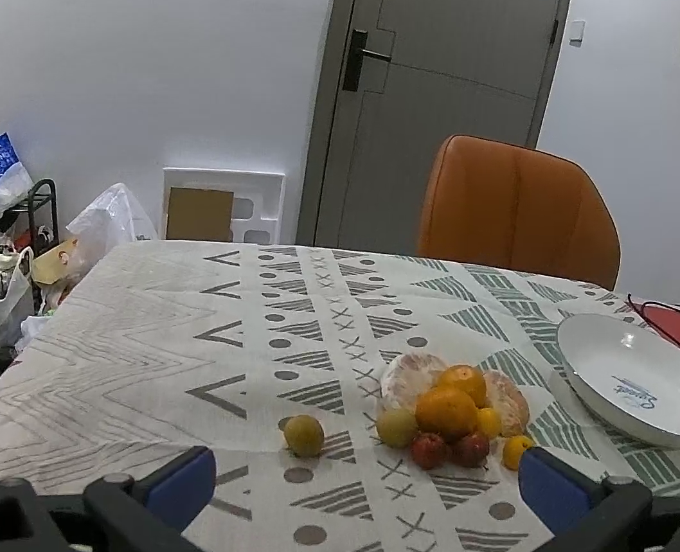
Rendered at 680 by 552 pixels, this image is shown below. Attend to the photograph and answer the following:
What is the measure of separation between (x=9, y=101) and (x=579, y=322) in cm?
201.0

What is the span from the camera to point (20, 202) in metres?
1.490

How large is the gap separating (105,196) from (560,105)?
5.567 feet

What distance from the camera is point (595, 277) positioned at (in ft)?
2.950

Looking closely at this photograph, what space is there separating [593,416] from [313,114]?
1.527m

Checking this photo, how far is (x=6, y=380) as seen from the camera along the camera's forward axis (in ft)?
0.982

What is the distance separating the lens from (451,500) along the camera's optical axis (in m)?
0.269

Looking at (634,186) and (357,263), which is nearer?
(357,263)

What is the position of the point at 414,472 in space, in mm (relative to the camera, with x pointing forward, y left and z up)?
(290, -48, -127)

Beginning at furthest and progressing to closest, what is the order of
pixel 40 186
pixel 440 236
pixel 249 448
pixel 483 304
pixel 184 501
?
1. pixel 40 186
2. pixel 440 236
3. pixel 483 304
4. pixel 249 448
5. pixel 184 501

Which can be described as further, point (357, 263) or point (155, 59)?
point (155, 59)

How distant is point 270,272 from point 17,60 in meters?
1.708

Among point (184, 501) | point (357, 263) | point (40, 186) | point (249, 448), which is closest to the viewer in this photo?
point (184, 501)

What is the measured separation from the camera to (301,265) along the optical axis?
0.562m

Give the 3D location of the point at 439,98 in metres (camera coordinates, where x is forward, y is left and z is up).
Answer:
(1.696, -0.362, 0.678)

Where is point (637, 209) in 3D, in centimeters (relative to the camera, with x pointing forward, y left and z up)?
(120.0, -86.4, 22.1)

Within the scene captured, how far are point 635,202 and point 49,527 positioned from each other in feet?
4.908

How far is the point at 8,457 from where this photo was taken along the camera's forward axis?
0.235 meters

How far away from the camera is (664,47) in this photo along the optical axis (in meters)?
1.048

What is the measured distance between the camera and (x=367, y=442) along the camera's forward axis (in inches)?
12.23

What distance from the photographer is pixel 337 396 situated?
0.343 m

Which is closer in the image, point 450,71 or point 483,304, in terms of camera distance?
point 483,304

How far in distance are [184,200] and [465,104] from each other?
43.48 inches
